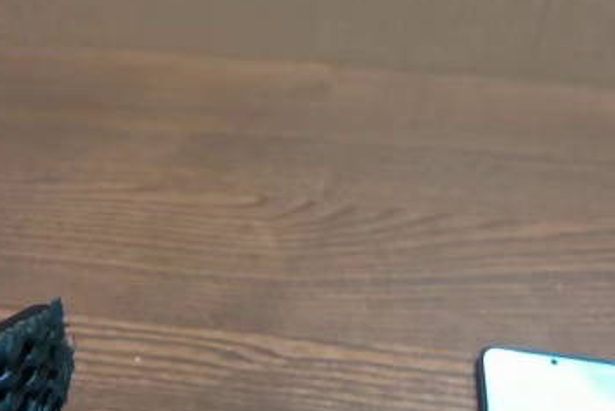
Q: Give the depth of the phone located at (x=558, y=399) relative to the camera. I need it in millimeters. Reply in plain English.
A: Roughly 272 mm from the viewpoint.
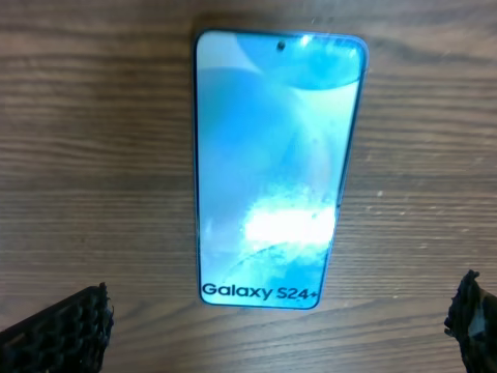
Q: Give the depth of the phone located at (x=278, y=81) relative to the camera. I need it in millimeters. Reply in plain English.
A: Roughly 147 mm from the viewpoint.
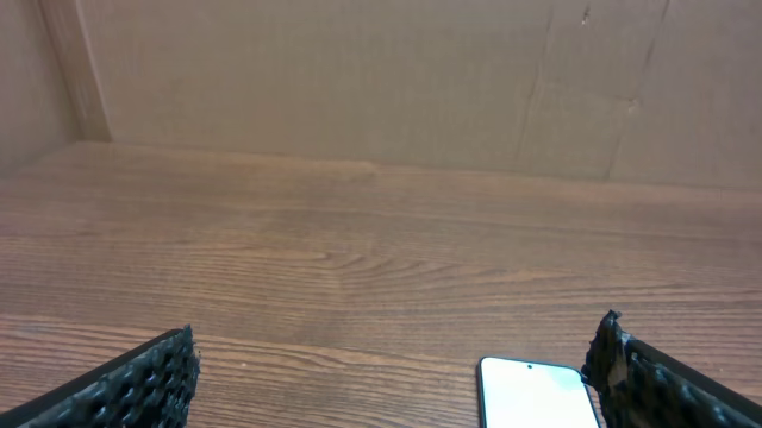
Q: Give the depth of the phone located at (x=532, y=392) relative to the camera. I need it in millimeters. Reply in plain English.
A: Roughly 271 mm from the viewpoint.
